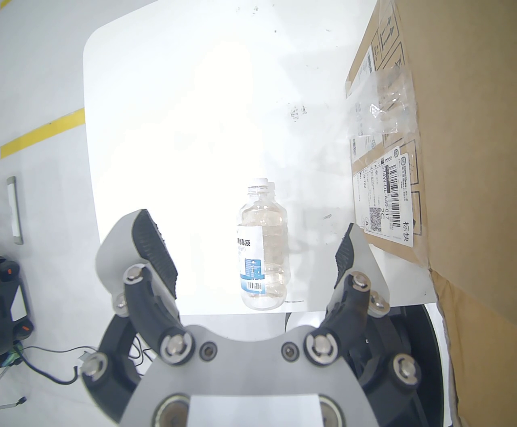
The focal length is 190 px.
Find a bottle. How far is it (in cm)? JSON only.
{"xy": [262, 250], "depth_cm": 25.1}
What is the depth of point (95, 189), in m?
0.369
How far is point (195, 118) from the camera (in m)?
0.325
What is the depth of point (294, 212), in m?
0.304
